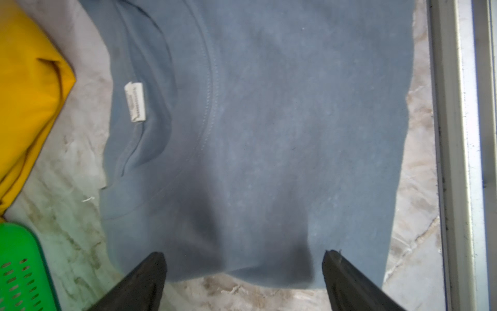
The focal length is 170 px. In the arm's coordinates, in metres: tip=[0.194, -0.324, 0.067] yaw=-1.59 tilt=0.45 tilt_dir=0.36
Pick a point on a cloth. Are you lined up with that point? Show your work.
Cloth: pixel (269, 134)
Spot straight below the gripper: (252, 235)
Offset right in the image ≈ 0.011 m
Offset up in the image ≈ 0.065 m
Image right, in the arm's axes = (cos(yaw), sin(yaw)) = (cos(-1.59), sin(-1.59)) = (-0.019, -1.000)
Image up, in the arm's axes = (-sin(yaw), cos(yaw)) = (1.000, -0.019)
Move = offset right * image right + offset up * image up = 0.011 * (-0.019, -1.000) + 0.065 * (1.000, -0.019) = (0.065, -0.012) m
Target = tip + move = (0.194, -0.324) + (0.065, -0.012) = (0.259, -0.336) m
Distance to move = sqrt(0.065^2 + (-0.012)^2) = 0.066 m
Lined up (within 0.02 m)? 0.066 >= 0.02, so no
